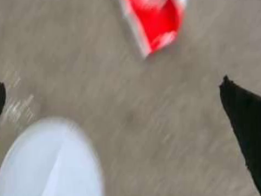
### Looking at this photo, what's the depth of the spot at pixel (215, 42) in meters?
0.488 m

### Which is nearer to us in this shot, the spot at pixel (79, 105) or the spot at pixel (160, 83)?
The spot at pixel (79, 105)

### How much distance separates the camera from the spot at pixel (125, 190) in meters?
0.304 m

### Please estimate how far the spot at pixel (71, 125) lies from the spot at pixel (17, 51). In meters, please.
0.103 m

